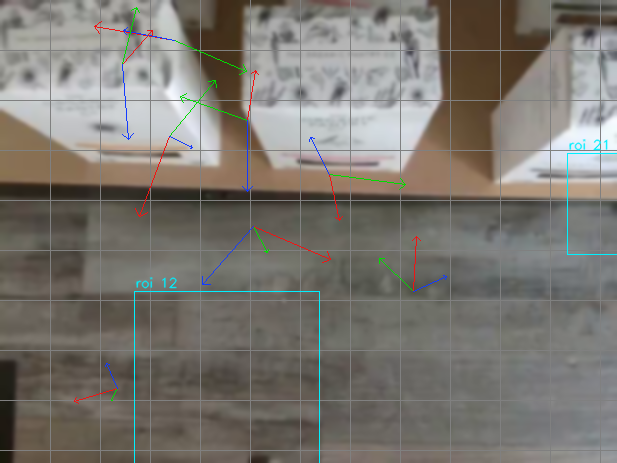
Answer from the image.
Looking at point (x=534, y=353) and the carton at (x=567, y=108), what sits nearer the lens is the carton at (x=567, y=108).
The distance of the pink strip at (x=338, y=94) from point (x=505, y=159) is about 19.9 centimeters.
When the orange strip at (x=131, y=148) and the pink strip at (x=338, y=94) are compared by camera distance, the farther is the orange strip.
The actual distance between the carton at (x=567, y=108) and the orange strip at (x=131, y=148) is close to 32.9 centimeters.
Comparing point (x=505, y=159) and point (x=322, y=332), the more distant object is point (x=322, y=332).
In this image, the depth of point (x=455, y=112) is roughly 53.6 centimeters.
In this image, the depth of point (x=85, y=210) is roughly 60.9 centimeters.
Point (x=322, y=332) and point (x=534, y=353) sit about 21.1 centimeters from each other.
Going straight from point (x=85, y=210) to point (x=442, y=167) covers 36.6 centimeters.
